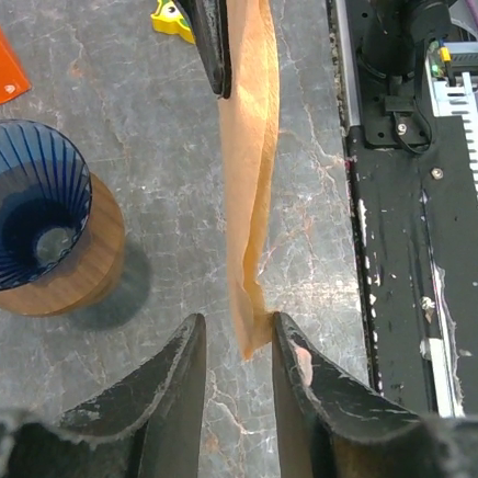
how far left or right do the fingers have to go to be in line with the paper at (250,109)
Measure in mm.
right by 4 millimetres
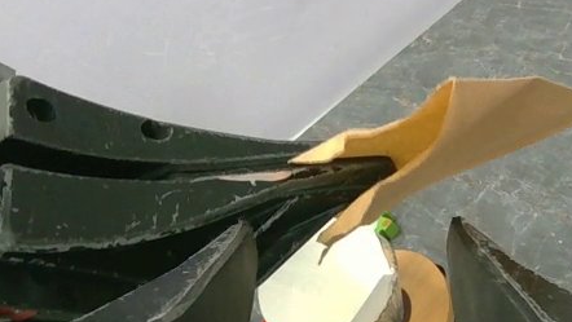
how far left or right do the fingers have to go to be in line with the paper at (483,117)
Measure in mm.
right by 33 millimetres
